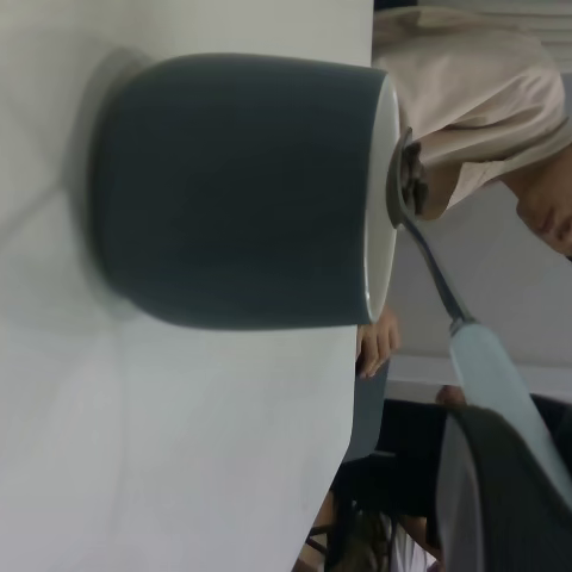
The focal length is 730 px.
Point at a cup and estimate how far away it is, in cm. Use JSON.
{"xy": [237, 204], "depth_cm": 22.3}
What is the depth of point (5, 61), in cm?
19.5
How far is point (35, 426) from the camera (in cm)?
22.0
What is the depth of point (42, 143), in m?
0.21
